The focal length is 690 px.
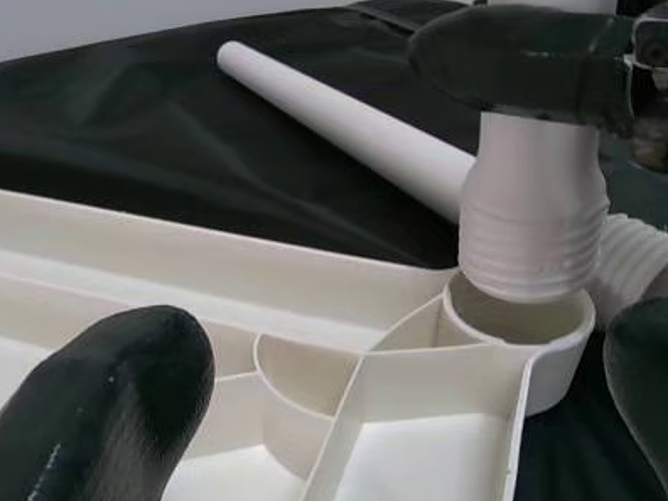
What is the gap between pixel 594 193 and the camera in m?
0.196

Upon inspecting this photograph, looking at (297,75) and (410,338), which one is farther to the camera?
(297,75)

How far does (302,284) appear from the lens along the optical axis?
23.4 cm

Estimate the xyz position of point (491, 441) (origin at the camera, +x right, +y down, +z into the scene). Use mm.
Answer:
(45, 54, 186)

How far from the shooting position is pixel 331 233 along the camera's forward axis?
11.31 inches

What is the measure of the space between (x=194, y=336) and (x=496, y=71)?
0.112 meters

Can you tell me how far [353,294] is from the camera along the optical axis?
227 millimetres

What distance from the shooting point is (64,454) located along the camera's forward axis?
2.41 inches

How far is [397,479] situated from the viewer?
0.180 metres

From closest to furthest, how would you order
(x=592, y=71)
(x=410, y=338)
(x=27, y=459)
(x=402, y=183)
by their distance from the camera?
(x=27, y=459), (x=592, y=71), (x=410, y=338), (x=402, y=183)

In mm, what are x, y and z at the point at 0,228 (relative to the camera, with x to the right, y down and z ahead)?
(-129, -8, 263)

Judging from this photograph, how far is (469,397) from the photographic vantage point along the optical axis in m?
0.194

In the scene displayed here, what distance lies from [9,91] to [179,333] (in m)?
0.381

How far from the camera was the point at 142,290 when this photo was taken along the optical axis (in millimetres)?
253

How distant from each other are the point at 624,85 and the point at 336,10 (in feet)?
1.657

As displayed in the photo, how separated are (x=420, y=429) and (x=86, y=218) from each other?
0.146 meters

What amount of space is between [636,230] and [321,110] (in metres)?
0.188

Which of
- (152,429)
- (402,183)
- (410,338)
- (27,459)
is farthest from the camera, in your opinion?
(402,183)

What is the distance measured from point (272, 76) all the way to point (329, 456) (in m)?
0.289

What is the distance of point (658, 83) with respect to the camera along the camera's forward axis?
0.478 feet

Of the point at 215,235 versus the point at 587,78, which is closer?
the point at 587,78

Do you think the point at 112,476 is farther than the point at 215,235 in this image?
No

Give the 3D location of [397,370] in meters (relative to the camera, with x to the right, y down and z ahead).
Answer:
(0.018, 0.034, 0.190)
